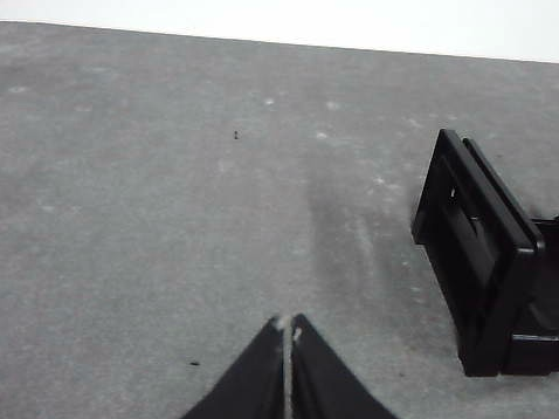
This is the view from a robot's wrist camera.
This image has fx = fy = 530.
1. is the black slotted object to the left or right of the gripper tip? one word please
right
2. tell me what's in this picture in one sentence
a mostly bare, speckled grey surface with a black slotted rack-like object at the right edge, dark gripper fingers at the bottom, and a white background along the top.
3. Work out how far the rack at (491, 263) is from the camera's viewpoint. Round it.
~10 inches
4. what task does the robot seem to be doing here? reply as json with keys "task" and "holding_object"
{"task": "unclear, the gripper is over a mostly empty grey surface near a black rack-like object", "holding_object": "none visible"}
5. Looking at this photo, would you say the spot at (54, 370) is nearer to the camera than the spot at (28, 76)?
yes
